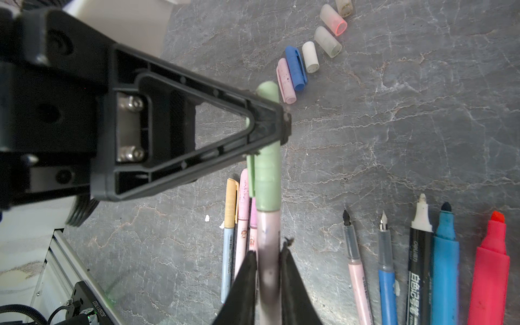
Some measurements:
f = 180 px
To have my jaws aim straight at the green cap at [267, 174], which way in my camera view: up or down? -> up
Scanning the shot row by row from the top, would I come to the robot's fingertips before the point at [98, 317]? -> yes
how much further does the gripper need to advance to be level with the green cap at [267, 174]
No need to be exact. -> around 11 millimetres
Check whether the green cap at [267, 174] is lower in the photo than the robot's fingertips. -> no
